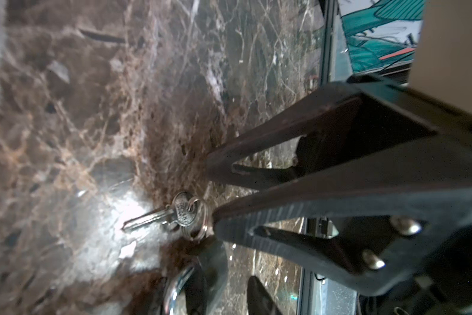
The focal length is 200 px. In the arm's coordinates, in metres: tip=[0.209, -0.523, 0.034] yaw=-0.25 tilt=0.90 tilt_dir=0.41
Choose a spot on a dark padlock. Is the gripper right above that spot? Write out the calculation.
Dark padlock: pixel (203, 277)
Going straight down, the gripper lands at: (204, 288)
Gap right in the image ≈ -0.004 m
Gap up in the image ≈ 0.007 m
Image right, in the arm's axes = (cos(yaw), sin(yaw)) = (cos(-0.25), sin(-0.25)) = (0.969, -0.247)
Image up, in the arm's axes = (-sin(yaw), cos(yaw)) = (0.247, 0.969)
Move = gap right × image right + gap up × image up = -0.004 × (0.969, -0.247) + 0.007 × (0.247, 0.969) = (-0.002, 0.008) m
New position = tip + move = (0.209, -0.523) + (-0.002, 0.008) = (0.207, -0.515) m
Length of the move = √((-0.002)² + 0.008²) = 0.008 m
Lined up (within 0.02 m)? 0.008 < 0.02, so yes
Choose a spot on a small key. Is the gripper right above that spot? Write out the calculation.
Small key: pixel (175, 213)
Going straight down, the gripper lands at: (204, 288)
Gap right in the image ≈ -0.005 m
Gap up in the image ≈ 0.033 m
Image right, in the arm's axes = (cos(yaw), sin(yaw)) = (cos(-0.25), sin(-0.25)) = (0.969, -0.247)
Image up, in the arm's axes = (-sin(yaw), cos(yaw)) = (0.247, 0.969)
Move = gap right × image right + gap up × image up = -0.005 × (0.969, -0.247) + 0.033 × (0.247, 0.969) = (0.003, 0.033) m
New position = tip + move = (0.209, -0.523) + (0.003, 0.033) = (0.212, -0.490) m
Length of the move = √(0.003² + 0.033²) = 0.033 m
Lined up (within 0.02 m)? 0.033 ≥ 0.02, so no
